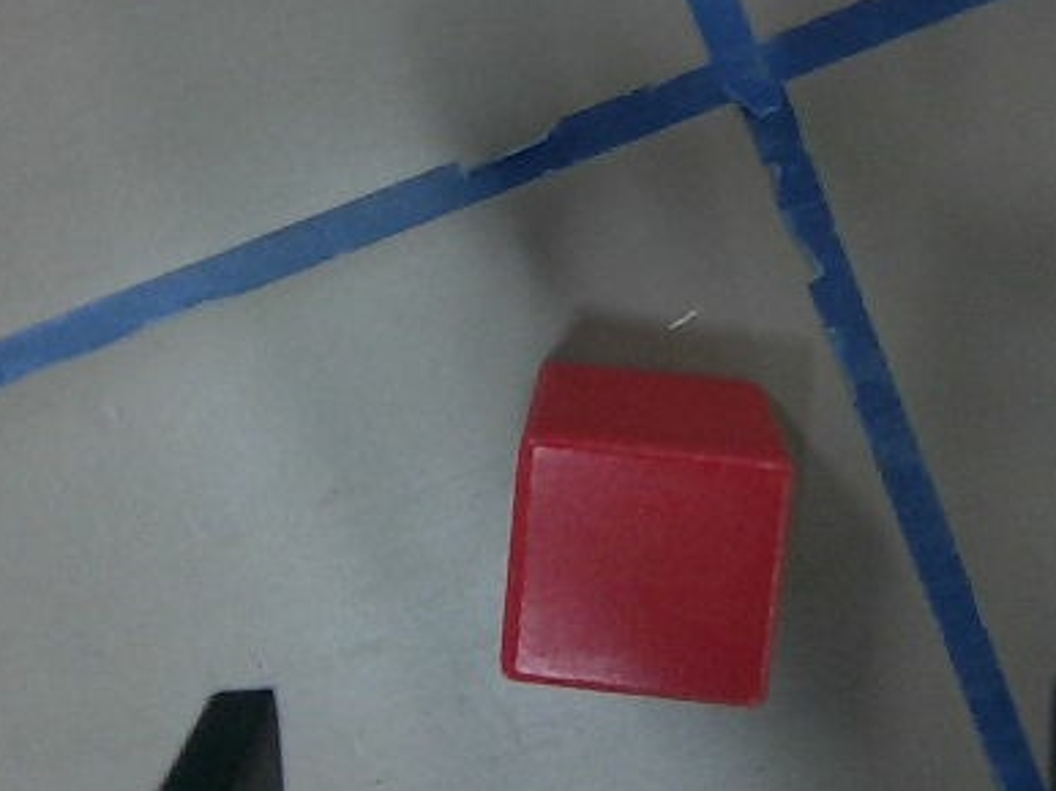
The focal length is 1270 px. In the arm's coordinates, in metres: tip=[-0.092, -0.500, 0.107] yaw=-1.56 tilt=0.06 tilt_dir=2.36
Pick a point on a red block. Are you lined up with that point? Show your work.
Red block: pixel (656, 473)
Going straight down, the gripper lands at: (646, 522)
Offset right in the picture ≈ 0.002 m
Offset up in the picture ≈ 0.009 m
Picture right, in the arm's axes = (cos(yaw), sin(yaw)) = (cos(-1.56), sin(-1.56)) = (0.011, -1.000)
Picture up, in the arm's axes = (-sin(yaw), cos(yaw)) = (1.000, 0.011)
Move = offset right · picture right + offset up · picture up = 0.002 · (0.011, -1.000) + 0.009 · (1.000, 0.011) = (0.009, -0.002) m
New position = tip + move = (-0.092, -0.500) + (0.009, -0.002) = (-0.083, -0.502) m
Distance to move = √(0.009² + (-0.002)²) = 0.009 m
Lined up (within 0.02 m)? 0.009 < 0.02, so yes
